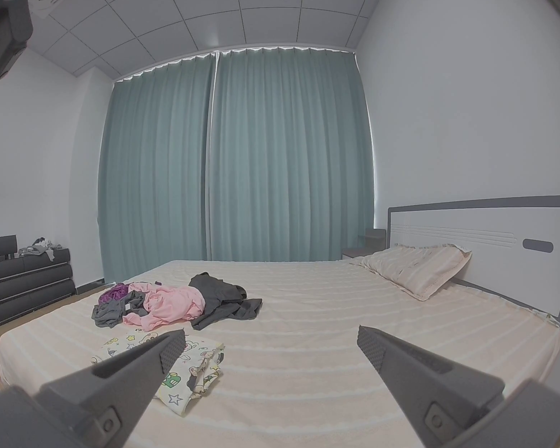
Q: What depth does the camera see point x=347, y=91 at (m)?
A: About 1.84 metres.
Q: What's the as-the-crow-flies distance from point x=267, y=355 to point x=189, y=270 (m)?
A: About 1.04 metres.
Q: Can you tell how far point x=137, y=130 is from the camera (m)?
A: About 1.77 metres.
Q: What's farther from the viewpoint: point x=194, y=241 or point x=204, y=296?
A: Point x=194, y=241.
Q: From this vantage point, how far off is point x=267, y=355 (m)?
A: About 0.40 metres.
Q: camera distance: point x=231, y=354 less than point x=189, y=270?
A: Yes.
